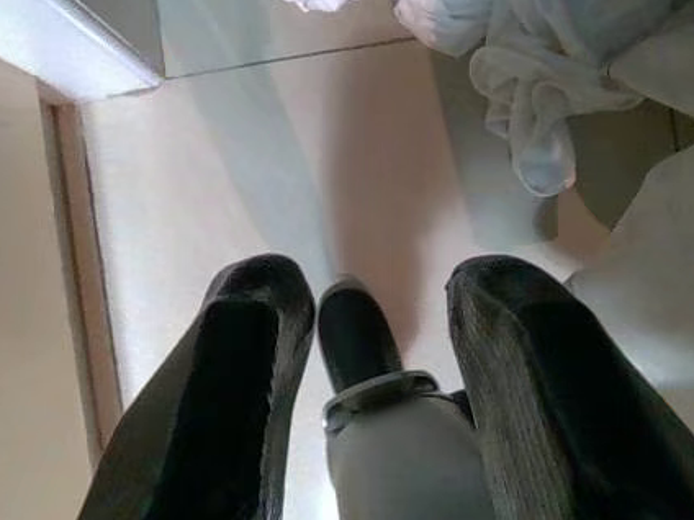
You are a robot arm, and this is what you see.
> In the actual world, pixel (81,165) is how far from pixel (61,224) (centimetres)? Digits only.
6.2
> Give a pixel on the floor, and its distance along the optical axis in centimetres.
(241,156), 65.2 centimetres
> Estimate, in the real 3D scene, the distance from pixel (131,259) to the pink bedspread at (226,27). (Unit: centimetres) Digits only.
not in this picture
